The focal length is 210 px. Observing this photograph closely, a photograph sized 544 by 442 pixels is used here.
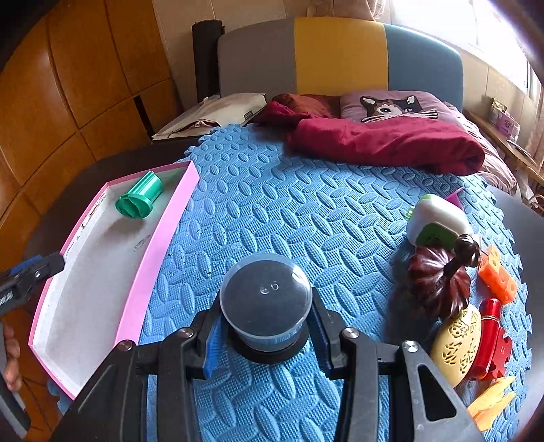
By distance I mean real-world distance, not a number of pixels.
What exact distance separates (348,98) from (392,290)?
740 millimetres

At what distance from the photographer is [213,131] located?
15.35 inches

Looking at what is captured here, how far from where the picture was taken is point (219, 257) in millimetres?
186

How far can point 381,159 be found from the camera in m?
0.233

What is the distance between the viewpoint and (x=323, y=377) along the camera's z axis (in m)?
0.114

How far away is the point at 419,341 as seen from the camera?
11.3cm

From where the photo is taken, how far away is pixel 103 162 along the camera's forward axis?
53.8cm

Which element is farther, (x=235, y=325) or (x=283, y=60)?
(x=283, y=60)

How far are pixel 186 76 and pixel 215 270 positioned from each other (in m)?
1.444

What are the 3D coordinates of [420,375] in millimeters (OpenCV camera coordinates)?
(58, 53, 50)

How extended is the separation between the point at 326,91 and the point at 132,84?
1034mm

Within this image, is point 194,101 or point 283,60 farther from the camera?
point 194,101

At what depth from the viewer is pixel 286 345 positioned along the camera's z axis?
0.111 m

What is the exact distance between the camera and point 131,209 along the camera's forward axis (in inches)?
8.98

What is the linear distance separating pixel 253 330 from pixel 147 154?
52.7 centimetres

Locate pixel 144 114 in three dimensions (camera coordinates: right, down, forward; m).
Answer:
(-0.714, -0.715, 0.907)
